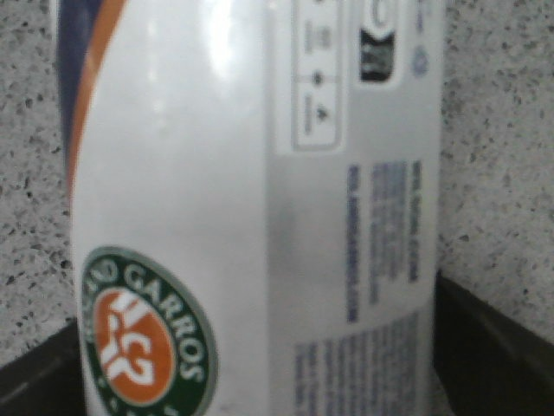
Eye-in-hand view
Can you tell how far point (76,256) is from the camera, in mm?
72 mm

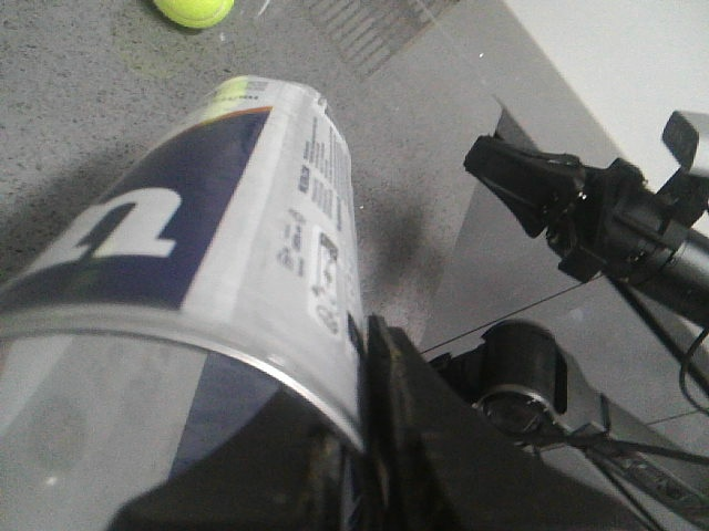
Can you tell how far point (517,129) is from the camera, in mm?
867 mm

